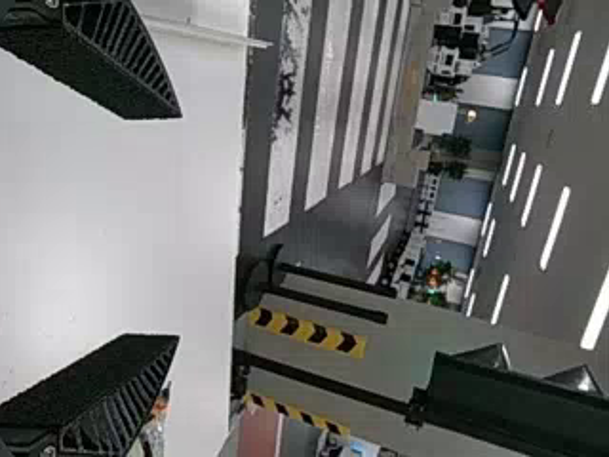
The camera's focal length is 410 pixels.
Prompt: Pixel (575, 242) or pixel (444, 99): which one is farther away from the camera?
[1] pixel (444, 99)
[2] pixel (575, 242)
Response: 1

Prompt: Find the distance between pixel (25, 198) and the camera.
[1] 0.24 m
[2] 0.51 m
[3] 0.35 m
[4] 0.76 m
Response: 3

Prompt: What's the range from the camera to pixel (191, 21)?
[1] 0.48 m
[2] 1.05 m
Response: 1

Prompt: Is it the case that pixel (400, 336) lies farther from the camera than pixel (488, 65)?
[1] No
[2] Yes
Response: 1

